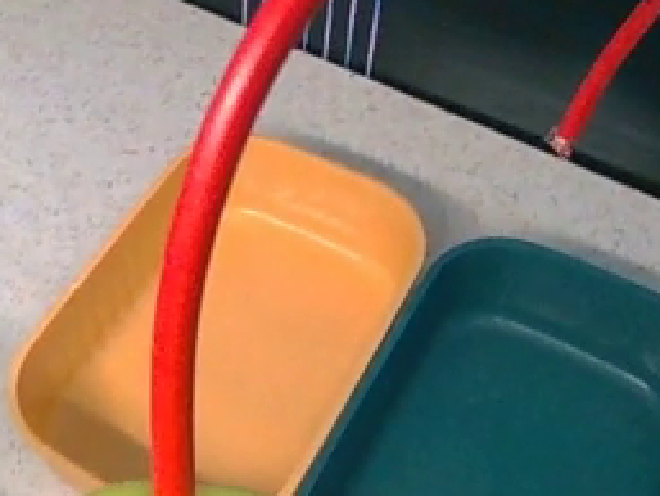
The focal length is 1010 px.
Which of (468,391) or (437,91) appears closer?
(468,391)

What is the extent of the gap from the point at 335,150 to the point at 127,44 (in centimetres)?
19.2

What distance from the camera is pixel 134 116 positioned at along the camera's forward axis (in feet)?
2.370

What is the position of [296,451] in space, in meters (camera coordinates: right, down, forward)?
(-0.020, 0.112, 0.571)

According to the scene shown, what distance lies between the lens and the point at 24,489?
21.55 inches

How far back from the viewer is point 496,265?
1.970ft

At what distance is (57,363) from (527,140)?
0.368 metres

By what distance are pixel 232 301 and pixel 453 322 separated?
13.2cm

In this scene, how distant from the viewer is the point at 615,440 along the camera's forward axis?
591 millimetres

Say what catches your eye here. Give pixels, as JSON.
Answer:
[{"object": "red cable", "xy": [204, 183]}]

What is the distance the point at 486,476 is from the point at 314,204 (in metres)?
0.190

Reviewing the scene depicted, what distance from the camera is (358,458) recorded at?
1.830 feet

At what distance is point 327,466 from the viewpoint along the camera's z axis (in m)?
0.505

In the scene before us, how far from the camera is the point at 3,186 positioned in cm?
67.5

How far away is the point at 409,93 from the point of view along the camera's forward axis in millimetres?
758

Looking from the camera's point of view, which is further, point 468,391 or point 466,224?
point 466,224

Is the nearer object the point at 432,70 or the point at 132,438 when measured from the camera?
the point at 132,438

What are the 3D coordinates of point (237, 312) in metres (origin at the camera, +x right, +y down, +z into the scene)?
(-0.058, 0.039, 0.623)
